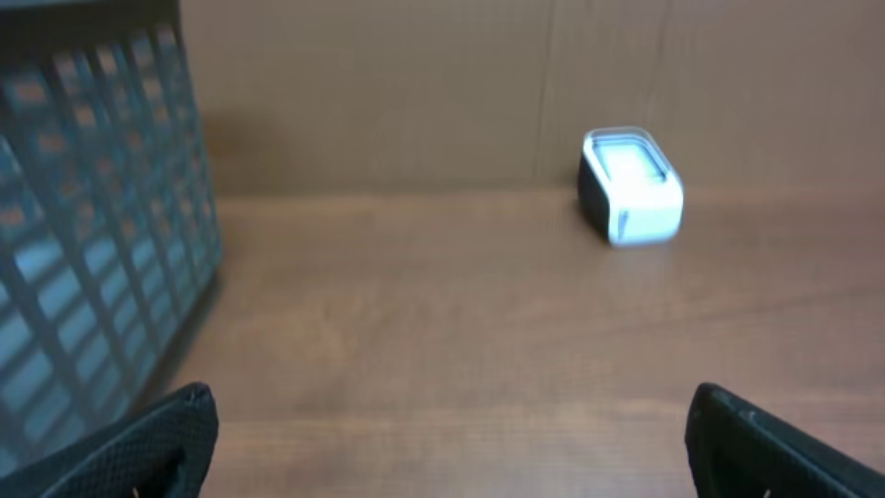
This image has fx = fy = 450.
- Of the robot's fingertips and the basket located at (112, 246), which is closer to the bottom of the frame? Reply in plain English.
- The robot's fingertips are nearer the bottom of the frame than the basket located at (112, 246).
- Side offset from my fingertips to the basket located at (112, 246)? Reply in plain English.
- The side offset from the fingertips to the basket works out to 7.8 inches to the left.
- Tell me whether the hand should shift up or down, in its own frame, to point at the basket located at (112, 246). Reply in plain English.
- To aim directly at the basket located at (112, 246), the end effector must shift, in its own frame, down.
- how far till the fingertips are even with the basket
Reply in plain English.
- Along the tool axis, the basket sits beyond the tool tip by 6.6 inches.
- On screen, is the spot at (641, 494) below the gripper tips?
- Yes.
